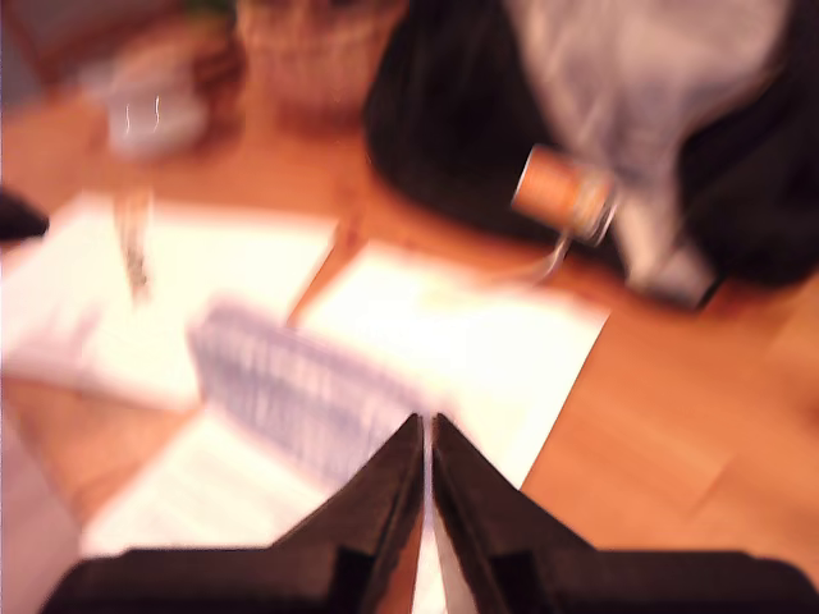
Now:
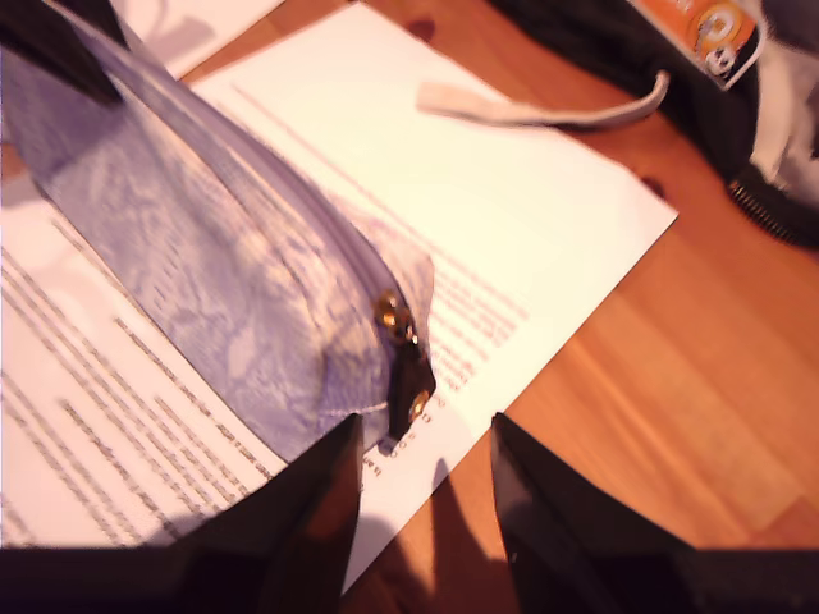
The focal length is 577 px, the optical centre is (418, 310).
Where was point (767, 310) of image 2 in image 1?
[673, 353]
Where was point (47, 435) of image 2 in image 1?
hidden
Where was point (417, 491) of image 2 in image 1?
hidden
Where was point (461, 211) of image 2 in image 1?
[469, 349]
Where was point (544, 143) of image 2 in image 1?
[507, 293]
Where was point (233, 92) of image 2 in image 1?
[311, 320]
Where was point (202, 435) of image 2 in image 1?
hidden
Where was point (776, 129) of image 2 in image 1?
[646, 243]
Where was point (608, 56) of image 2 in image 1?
[529, 229]
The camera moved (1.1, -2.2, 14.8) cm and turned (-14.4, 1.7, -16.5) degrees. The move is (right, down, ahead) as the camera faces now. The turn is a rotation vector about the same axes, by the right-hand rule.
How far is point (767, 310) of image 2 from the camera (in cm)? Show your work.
In image 1: (673, 353)
Lens distortion: small
Without the rotation = (673, 353) rotated by (14.4, -1.7, 16.5) degrees = (651, 277)
Disparity in x = 651 - 767 = -116 px
Pixels from centre = 651 - 418 = 233 px
Depth = (focal length × move right - pixels from centre × move ahead) / disparity = (577 × 1.1 - 233 × 14.8) / (-116) = (634.7 - 3448.4) / (-116) = -2813.7 / (-116) = 24.3 cm
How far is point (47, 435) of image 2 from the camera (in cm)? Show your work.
In image 1: hidden, so can't triangulate
Depth ≈ 18.6 cm
